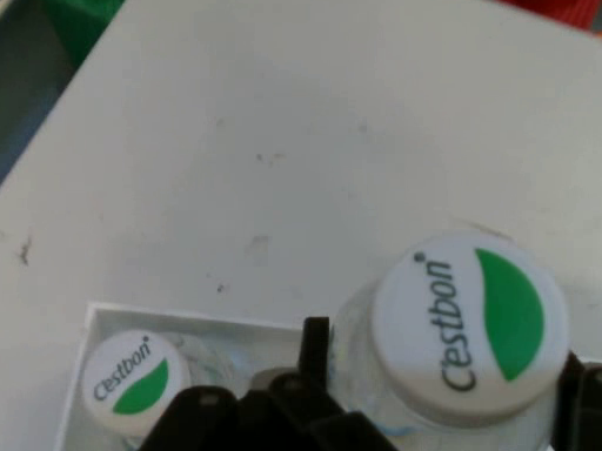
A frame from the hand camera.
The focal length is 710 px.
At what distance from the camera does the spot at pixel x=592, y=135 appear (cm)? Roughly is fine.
46 cm
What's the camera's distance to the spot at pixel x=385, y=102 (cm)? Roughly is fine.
48 cm
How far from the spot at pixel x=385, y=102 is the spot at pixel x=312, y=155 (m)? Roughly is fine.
0.06 m
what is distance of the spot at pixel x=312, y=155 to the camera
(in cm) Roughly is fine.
46 cm
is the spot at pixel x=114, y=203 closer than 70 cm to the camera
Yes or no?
yes
